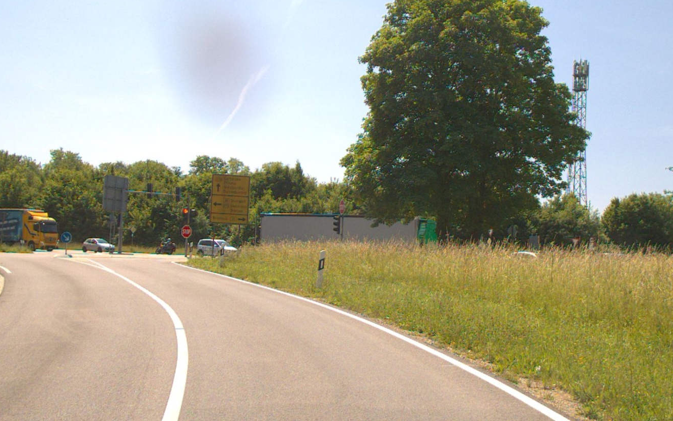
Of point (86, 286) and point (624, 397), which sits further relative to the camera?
point (86, 286)

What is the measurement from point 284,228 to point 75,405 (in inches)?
2558

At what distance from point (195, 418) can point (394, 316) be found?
8141 mm

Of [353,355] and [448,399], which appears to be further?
[353,355]

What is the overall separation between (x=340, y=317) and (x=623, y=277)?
5116 mm

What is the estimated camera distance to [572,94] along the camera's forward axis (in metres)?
43.7

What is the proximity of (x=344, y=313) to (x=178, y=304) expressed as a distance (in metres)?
3.52

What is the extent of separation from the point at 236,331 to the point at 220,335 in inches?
24.2

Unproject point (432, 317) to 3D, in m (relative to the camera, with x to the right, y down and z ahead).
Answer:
(1.54, 1.62, 13.03)

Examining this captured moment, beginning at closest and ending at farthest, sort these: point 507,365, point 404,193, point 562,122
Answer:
point 507,365 → point 404,193 → point 562,122

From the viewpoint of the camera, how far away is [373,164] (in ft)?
128

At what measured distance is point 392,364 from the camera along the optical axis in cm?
924

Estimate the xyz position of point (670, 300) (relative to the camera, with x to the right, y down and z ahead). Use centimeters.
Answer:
(513, 132, 1240)

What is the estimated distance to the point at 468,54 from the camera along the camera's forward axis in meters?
38.0

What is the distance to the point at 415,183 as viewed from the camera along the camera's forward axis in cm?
3695

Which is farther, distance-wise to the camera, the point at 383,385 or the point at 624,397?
the point at 383,385

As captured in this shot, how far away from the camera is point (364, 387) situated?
800 cm

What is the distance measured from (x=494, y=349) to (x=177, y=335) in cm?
445

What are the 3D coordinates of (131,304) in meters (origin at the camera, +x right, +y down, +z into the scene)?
(-4.04, 1.77, 16.31)

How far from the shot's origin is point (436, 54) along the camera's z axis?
125 ft

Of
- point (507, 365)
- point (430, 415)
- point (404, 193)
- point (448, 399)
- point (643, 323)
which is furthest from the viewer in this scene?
point (404, 193)

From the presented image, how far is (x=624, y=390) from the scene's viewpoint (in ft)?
24.4

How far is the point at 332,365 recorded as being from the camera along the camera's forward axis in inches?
360
